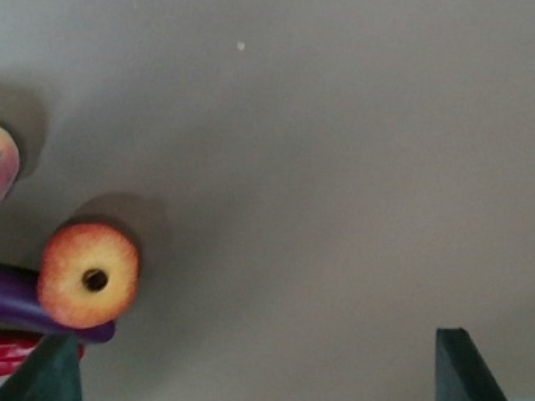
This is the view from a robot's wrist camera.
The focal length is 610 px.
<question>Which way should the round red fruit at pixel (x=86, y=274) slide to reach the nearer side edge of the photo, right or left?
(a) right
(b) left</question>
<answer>(b) left</answer>
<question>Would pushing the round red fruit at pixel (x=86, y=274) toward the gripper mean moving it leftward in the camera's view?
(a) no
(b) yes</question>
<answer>(a) no</answer>
